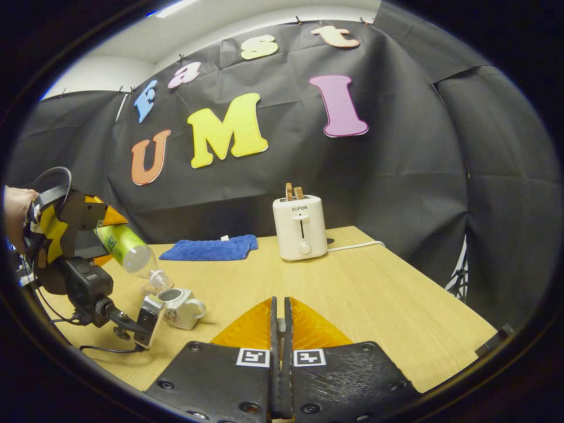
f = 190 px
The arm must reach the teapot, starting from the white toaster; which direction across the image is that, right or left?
left

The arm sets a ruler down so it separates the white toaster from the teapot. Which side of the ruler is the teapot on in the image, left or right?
left

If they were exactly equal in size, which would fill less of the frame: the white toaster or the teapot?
the white toaster

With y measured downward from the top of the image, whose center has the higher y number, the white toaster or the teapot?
the teapot

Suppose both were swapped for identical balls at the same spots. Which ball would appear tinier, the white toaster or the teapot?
the white toaster

